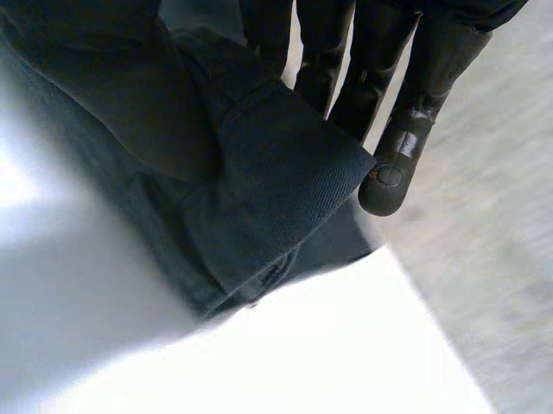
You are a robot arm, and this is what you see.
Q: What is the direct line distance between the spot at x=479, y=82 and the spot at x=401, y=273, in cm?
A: 32.2
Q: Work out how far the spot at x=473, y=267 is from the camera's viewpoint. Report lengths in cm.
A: 52.0
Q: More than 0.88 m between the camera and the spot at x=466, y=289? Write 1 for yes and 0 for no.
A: 0
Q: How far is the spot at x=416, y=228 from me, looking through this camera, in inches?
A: 21.9
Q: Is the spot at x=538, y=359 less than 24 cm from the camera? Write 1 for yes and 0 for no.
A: 0
